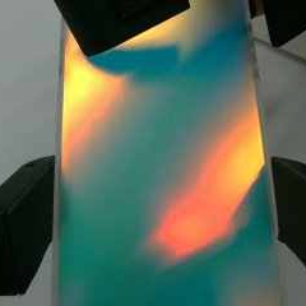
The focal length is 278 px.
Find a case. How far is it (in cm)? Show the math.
Location: (163, 191)
Edge pixels: (60, 153), (263, 153)
Apparent size = 263 − 60 = 203 px
Physical size ≈ 6.4 cm
Distance from the camera = focal length × physical size / apparent size = 278 × 6.4 / 203 = 8.8 cm
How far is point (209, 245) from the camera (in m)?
0.083
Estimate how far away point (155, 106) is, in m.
0.091
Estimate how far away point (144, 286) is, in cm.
8.1
